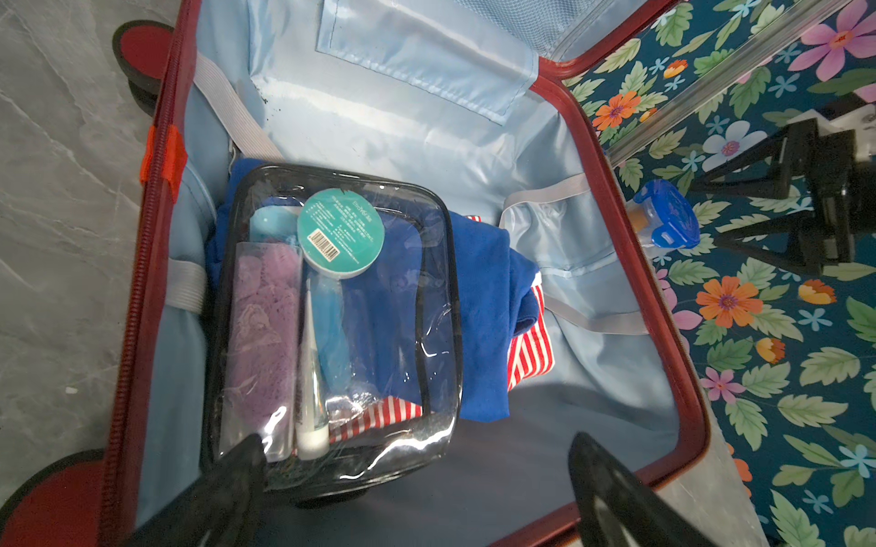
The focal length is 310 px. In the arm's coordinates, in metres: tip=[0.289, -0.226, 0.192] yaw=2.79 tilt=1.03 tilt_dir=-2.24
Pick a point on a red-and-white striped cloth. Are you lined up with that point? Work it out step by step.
Red-and-white striped cloth: at (530, 354)
Where the gripper would land if it went straight down: (336, 454)
Error right in the image ~ 0.183 m
Error up in the image ~ 0.077 m
Image right, in the arm's axes = (cos(yaw), sin(yaw)) = (cos(2.79), sin(2.79)) = (-0.939, 0.344)
Image up, in the arm's axes = (-sin(yaw), cos(yaw)) = (-0.344, -0.939)
Move = error right * image right + error up * image up = 0.183 * (-0.939, 0.344) + 0.077 * (-0.344, -0.939) = (-0.198, -0.009) m
Target = tip + move = (0.289, -0.226) + (-0.198, -0.009) = (0.091, -0.235) m
Length of the move = sqrt((-0.198)**2 + (-0.009)**2) = 0.198 m
Lined up (within 0.02 m)? 0.198 >= 0.02, so no
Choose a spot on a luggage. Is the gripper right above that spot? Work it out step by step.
Luggage: at (418, 92)
Where the gripper would land if it went straight down: (336, 454)
Error right in the image ~ 0.055 m
Error up in the image ~ 0.350 m
Image right, in the arm's axes = (cos(yaw), sin(yaw)) = (cos(2.79), sin(2.79)) = (-0.939, 0.344)
Image up, in the arm's axes = (-sin(yaw), cos(yaw)) = (-0.344, -0.939)
Move = error right * image right + error up * image up = 0.055 * (-0.939, 0.344) + 0.350 * (-0.344, -0.939) = (-0.172, -0.310) m
Target = tip + move = (0.289, -0.226) + (-0.172, -0.310) = (0.117, -0.536) m
Length of the move = sqrt((-0.172)**2 + (-0.310)**2) = 0.355 m
Lined up (within 0.02 m)? 0.355 >= 0.02, so no
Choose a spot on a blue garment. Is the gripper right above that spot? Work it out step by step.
Blue garment: at (494, 272)
Where the gripper would land if it went straight down: (336, 454)
Error right in the image ~ 0.115 m
Error up in the image ~ 0.126 m
Image right, in the arm's axes = (cos(yaw), sin(yaw)) = (cos(2.79), sin(2.79)) = (-0.939, 0.344)
Image up, in the arm's axes = (-sin(yaw), cos(yaw)) = (-0.344, -0.939)
Move = error right * image right + error up * image up = 0.115 * (-0.939, 0.344) + 0.126 * (-0.344, -0.939) = (-0.151, -0.079) m
Target = tip + move = (0.289, -0.226) + (-0.151, -0.079) = (0.138, -0.305) m
Length of the move = sqrt((-0.151)**2 + (-0.079)**2) = 0.170 m
Lined up (within 0.02 m)? 0.170 >= 0.02, so no
